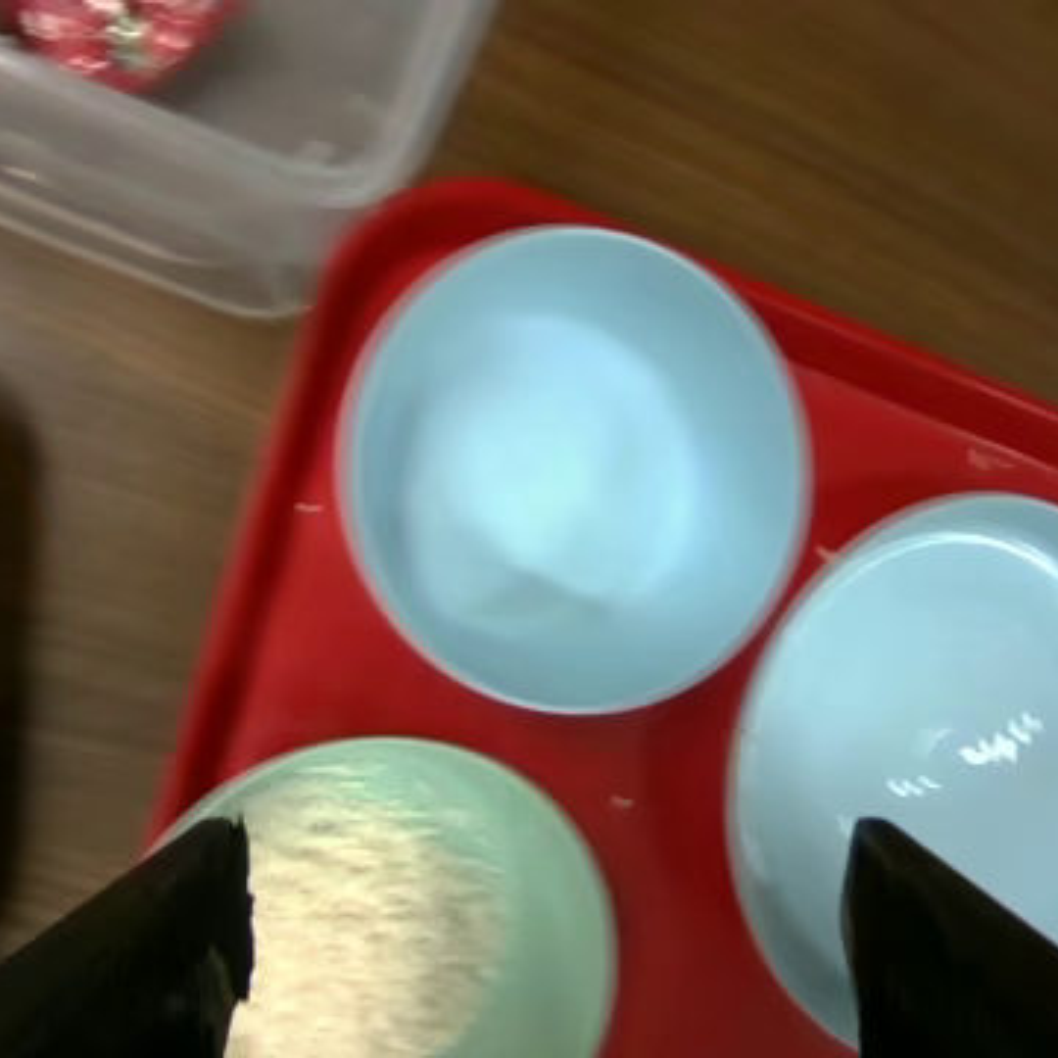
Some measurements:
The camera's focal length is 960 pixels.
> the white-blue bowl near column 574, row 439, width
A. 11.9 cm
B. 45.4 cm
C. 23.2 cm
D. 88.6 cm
A.
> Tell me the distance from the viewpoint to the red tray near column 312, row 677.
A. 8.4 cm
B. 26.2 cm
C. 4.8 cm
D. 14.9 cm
B.
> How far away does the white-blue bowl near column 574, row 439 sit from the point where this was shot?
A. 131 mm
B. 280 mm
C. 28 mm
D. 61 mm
B.
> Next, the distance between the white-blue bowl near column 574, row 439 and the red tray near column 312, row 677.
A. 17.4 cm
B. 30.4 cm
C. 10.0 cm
C.
